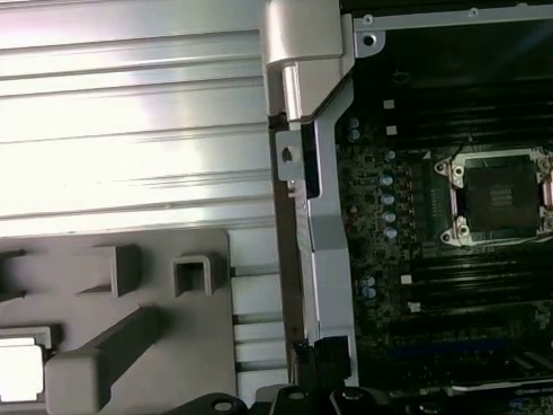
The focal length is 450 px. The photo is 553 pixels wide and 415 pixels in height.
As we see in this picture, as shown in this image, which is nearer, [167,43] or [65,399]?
[65,399]

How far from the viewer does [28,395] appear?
1.157ft

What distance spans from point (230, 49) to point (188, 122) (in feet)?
0.232

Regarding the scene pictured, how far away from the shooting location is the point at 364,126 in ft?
1.157

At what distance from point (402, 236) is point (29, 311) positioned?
31.0 cm

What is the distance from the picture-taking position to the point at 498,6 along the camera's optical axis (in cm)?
20.6

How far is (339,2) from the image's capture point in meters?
0.205

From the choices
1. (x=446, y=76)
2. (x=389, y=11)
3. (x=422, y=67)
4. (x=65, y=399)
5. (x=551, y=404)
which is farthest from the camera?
(x=551, y=404)

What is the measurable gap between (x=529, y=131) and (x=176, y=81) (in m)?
0.291

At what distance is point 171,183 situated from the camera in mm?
373

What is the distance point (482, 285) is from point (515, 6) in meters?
0.219

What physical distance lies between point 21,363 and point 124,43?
0.896ft

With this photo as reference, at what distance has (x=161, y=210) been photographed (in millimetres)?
373

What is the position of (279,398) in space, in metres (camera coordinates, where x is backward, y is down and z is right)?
(-0.115, 0.049, 0.001)

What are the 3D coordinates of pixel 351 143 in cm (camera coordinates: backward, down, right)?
(-35.4, -5.0, 6.0)

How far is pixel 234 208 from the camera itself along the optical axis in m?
0.372

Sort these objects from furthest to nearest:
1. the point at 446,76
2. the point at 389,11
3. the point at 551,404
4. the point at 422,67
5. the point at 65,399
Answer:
1. the point at 551,404
2. the point at 446,76
3. the point at 422,67
4. the point at 65,399
5. the point at 389,11

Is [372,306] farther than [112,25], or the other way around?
[112,25]

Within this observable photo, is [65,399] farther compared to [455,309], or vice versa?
[455,309]

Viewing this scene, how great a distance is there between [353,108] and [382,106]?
2.3 centimetres

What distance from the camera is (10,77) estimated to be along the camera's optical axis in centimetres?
37.7

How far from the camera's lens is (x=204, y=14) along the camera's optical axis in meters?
0.375

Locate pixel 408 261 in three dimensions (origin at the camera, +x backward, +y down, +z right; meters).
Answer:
(-0.350, 0.042, 0.104)
